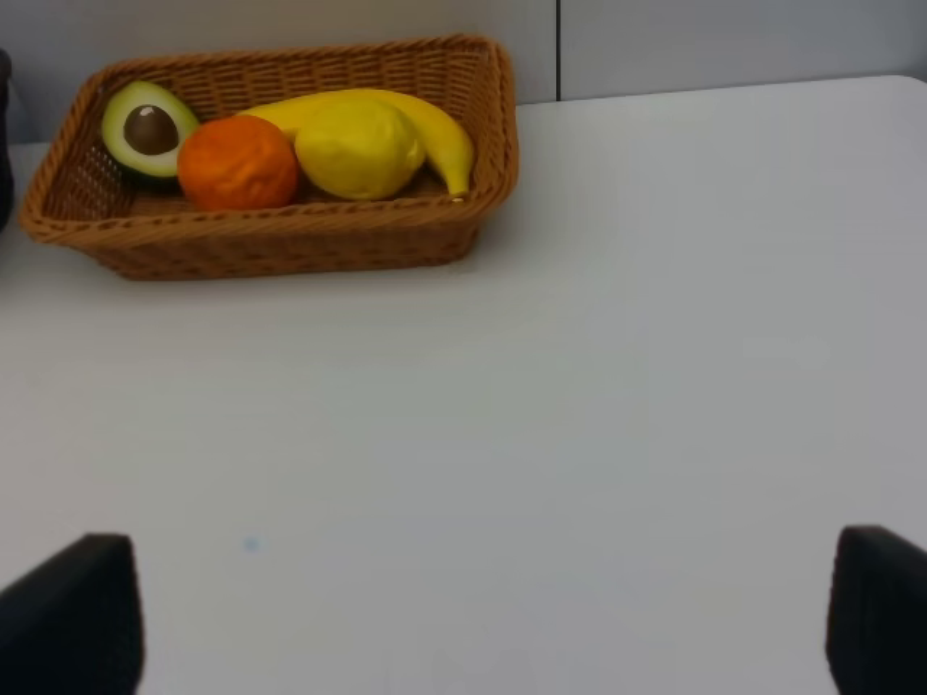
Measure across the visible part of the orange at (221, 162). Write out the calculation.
Physical size ≈ 7.3 cm
Edge pixels: (178, 162), (297, 162)
Apparent size = 297 - 178 = 119 px
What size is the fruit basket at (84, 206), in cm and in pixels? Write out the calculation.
Physical size ≈ 29.6 cm
Edge pixels: (33, 179), (518, 145)
Apparent size = sqrt((518 - 33)^2 + (179 - 145)^2) = 486 px
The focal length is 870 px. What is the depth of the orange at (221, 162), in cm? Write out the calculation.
Depth = focal length * physical size / apparent size = 870 * 7.3 / 119 = 53.4 cm
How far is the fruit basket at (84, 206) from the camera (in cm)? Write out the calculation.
Depth = focal length * physical size / apparent size = 870 * 29.6 / 486 = 53.0 cm
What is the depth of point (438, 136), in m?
0.566
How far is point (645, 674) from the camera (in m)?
0.370
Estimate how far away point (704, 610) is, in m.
0.387
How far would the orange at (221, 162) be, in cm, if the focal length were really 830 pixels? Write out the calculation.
Depth = focal length * physical size / apparent size = 830 * 7.3 / 119 = 50.9 cm
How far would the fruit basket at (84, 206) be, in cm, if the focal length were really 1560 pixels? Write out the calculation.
Depth = focal length * physical size / apparent size = 1560 * 29.6 / 486 = 95.0 cm
